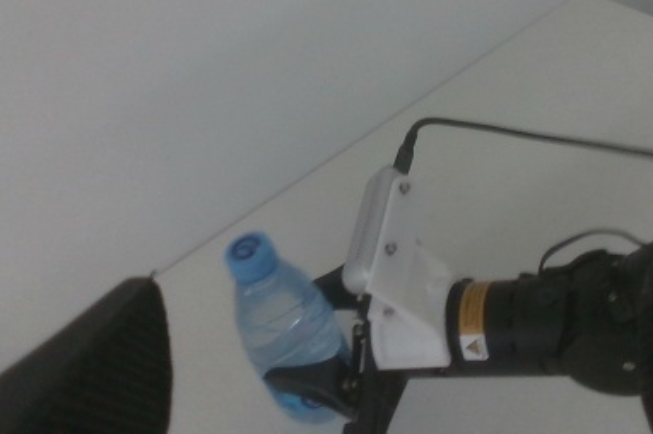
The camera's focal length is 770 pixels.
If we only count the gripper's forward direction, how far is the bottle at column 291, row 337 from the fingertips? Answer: 29.1 cm
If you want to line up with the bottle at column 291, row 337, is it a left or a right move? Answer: left
